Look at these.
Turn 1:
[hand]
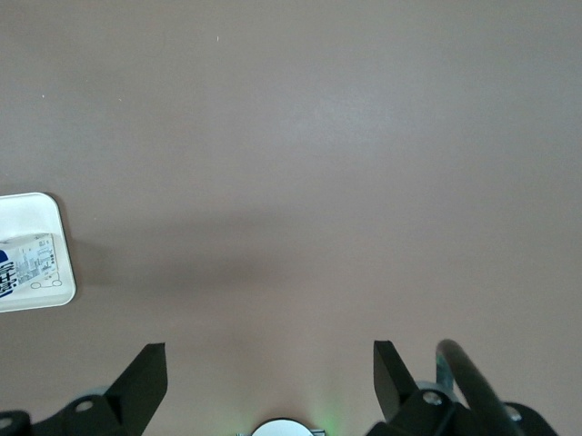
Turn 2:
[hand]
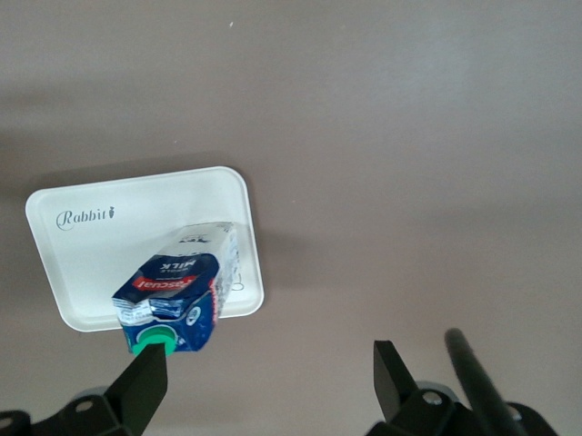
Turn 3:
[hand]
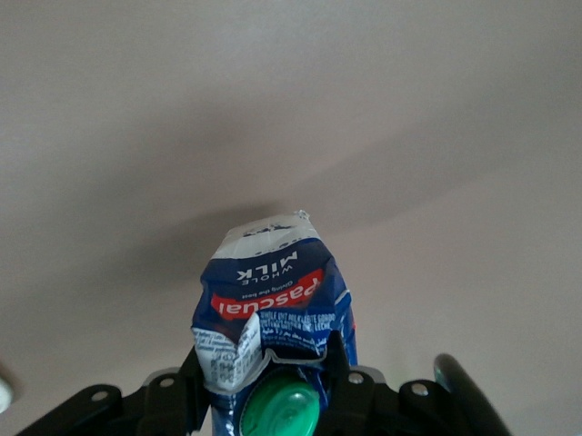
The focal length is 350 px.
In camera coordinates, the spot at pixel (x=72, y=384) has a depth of 18.4 in.
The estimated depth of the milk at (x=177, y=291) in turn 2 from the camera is 12.4 in.
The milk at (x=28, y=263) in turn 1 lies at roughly 23.0 in from the camera.
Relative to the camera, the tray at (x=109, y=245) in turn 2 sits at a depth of 19.3 in.
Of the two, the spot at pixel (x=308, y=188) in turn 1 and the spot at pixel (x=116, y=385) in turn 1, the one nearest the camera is the spot at pixel (x=116, y=385) in turn 1.
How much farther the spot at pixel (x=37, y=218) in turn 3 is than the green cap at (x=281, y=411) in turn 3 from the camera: 9.5 in.
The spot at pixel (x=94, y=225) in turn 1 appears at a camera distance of 25.8 in.
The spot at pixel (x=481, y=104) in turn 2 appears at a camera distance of 17.3 in.
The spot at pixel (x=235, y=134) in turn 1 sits 24.9 in from the camera.
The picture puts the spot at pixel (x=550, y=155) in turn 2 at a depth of 17.9 in.
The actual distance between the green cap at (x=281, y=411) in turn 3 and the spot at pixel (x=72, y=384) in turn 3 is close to 18.5 in.
